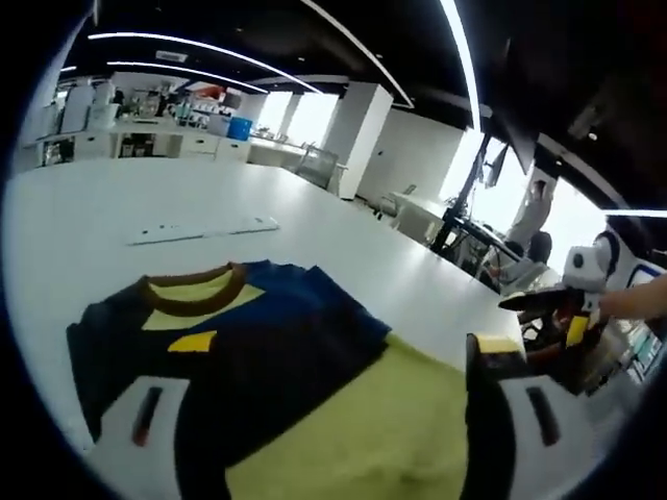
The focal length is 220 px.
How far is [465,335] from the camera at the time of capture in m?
0.311

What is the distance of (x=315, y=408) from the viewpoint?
0.140 metres

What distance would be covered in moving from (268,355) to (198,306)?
0.087 metres

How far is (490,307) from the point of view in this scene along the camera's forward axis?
45.2cm

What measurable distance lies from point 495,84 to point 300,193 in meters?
3.504

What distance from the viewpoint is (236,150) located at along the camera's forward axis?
2.003 meters

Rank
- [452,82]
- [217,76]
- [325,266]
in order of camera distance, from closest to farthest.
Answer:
[325,266], [452,82], [217,76]

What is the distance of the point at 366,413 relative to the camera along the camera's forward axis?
0.491 feet

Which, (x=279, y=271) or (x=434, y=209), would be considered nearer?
(x=279, y=271)

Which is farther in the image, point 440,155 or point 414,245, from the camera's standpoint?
point 440,155

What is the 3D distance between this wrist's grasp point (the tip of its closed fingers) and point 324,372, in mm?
87

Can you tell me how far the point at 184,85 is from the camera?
3.646 m

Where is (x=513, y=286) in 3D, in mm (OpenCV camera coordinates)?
(1377, 350, 1354)

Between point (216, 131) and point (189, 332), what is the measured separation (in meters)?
2.829

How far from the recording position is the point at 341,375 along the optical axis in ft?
0.589

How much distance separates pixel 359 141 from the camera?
4.052 metres

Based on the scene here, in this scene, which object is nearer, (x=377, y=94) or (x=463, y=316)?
(x=463, y=316)

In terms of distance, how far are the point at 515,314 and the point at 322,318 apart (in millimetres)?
598

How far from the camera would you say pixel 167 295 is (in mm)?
169

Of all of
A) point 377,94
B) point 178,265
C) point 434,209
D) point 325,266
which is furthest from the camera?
point 377,94

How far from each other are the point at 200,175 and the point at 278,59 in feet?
16.226

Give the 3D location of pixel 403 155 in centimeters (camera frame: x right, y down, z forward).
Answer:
(142.7, -204.5, 469.9)

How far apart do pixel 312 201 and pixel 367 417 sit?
62.5cm

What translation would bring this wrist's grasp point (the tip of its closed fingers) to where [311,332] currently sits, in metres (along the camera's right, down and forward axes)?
(-0.030, 0.043, 0.092)

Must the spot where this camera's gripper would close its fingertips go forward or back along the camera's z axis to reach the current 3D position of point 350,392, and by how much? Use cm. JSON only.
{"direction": "forward", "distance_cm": 4.3}

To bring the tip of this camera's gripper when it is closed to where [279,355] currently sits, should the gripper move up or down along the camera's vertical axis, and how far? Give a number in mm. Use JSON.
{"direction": "down", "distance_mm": 51}

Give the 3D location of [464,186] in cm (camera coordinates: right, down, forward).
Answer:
(50.5, -23.5, 79.2)
